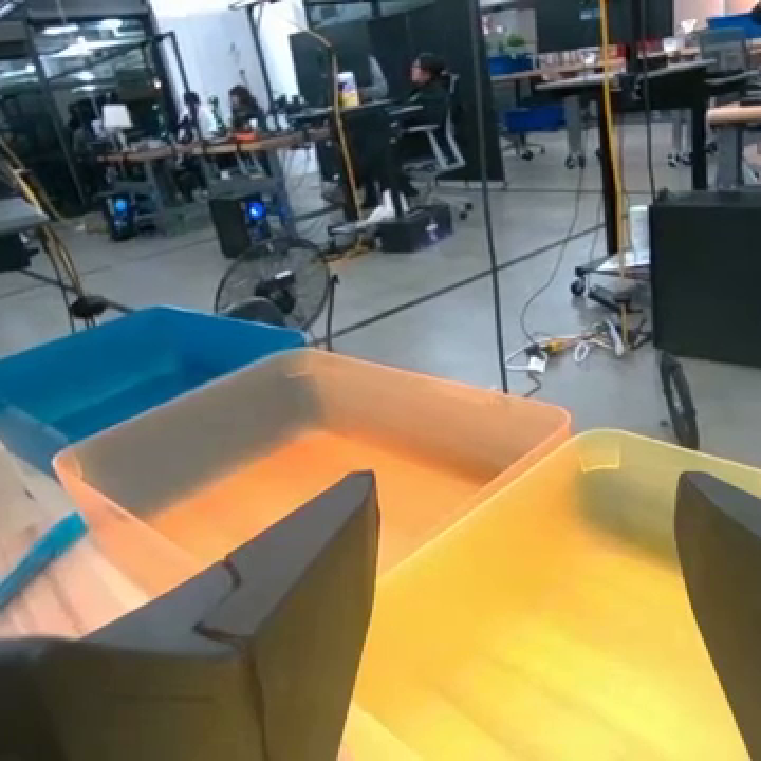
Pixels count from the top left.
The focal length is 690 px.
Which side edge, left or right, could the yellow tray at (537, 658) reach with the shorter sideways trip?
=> Right.
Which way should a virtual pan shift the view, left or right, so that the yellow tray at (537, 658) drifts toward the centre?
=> Right.
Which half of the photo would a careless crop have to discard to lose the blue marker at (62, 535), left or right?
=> Left.
